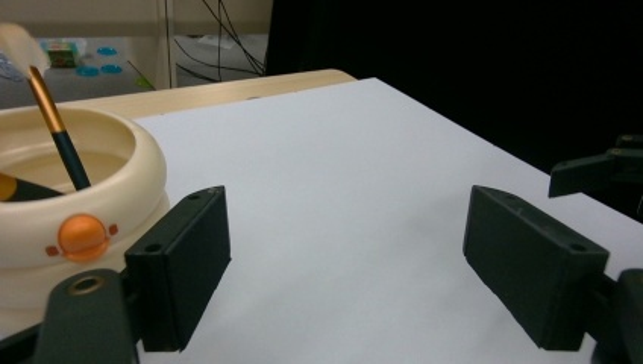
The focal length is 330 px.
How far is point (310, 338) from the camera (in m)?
0.215
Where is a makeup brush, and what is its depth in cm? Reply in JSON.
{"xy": [20, 49], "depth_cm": 16.8}
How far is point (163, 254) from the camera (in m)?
0.065
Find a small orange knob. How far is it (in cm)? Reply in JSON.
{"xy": [84, 240], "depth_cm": 13.8}
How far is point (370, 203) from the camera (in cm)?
33.7
